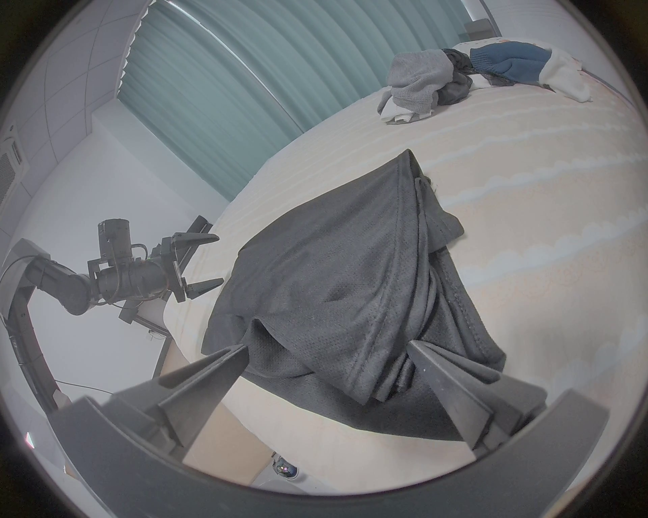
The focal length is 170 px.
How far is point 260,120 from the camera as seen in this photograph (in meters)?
1.344

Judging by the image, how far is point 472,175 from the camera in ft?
0.423

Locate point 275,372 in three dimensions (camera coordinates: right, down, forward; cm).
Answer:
(-3.7, 8.8, 12.0)

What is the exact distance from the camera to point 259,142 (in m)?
1.543

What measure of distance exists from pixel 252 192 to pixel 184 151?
82.25 inches

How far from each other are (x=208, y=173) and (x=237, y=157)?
0.607 metres

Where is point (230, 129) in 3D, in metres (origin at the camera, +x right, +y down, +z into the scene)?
(-0.970, -1.357, 1.430)

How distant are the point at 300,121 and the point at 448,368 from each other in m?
1.821

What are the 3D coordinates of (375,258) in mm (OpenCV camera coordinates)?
(37, -1, 124)

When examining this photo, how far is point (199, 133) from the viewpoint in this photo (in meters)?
1.470

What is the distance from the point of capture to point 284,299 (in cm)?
15.5

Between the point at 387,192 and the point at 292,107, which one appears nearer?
the point at 387,192

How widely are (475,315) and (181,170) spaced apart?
9.732 feet

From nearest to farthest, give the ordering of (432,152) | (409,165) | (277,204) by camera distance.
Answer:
(409,165), (432,152), (277,204)

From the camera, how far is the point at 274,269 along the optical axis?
0.201m

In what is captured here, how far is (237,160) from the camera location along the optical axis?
1.766m

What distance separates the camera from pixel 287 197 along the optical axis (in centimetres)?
38.9

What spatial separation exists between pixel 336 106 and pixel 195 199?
2096mm

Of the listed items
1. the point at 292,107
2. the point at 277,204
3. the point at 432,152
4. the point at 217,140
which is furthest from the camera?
the point at 217,140

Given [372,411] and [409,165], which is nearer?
[372,411]

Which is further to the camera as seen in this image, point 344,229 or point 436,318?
point 344,229

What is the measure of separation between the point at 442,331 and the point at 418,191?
0.112 metres

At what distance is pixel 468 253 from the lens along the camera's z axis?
10.2 centimetres
